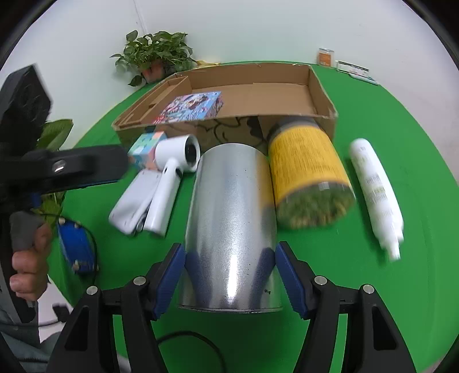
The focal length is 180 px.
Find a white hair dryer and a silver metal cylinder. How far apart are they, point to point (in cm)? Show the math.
White hair dryer: pixel (171, 183), depth ≈ 22.9 cm
Silver metal cylinder: pixel (229, 217), depth ≈ 13.2 cm
Difference across the image ≈ 8.3 cm
Depth difference = 22.9 − 13.2 = 9.7 cm
Distance = √(difference across the image² + depth difference²) = √(8.3² + 9.7²) = 12.8 cm
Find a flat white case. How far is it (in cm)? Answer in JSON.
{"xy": [132, 203], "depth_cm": 22.8}
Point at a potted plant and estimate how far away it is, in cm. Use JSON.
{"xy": [155, 57], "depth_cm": 69.5}
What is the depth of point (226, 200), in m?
0.140
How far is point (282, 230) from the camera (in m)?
0.189
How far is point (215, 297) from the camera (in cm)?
9.8
